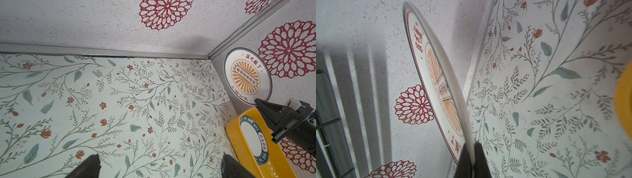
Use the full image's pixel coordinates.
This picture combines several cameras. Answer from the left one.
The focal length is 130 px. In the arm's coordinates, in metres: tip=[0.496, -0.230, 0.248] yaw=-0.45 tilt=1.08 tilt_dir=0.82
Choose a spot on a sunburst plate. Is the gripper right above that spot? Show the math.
Sunburst plate: at (246, 75)
Spot straight below the gripper: (101, 167)
Offset right in the image ≈ 0.364 m
Offset up in the image ≈ 0.240 m
Image right, in the arm's axes = (cos(yaw), sin(yaw)) = (cos(-0.45), sin(-0.45)) = (0.900, -0.435)
Image up, in the arm's axes = (-sin(yaw), cos(yaw)) = (0.435, 0.900)
Move = offset right * image right + offset up * image up = 0.364 * (0.900, -0.435) + 0.240 * (0.435, 0.900) = (0.432, 0.058) m
New position = tip + move = (0.496, -0.230) + (0.432, 0.058) = (0.928, -0.172) m
Length of the move = sqrt(0.432^2 + 0.058^2) = 0.436 m
Lined up (within 0.02 m)? 0.436 >= 0.02, so no
